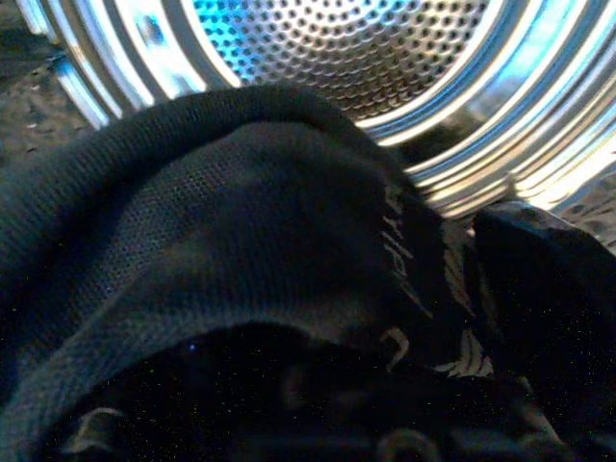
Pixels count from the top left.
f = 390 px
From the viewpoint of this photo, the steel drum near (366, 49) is 40.1 cm away.
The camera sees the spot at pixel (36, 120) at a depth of 40.4 cm.
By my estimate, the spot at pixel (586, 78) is 32.3 cm from the camera.
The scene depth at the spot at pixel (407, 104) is 41.2 cm.
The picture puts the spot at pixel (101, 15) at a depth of 39.5 cm.
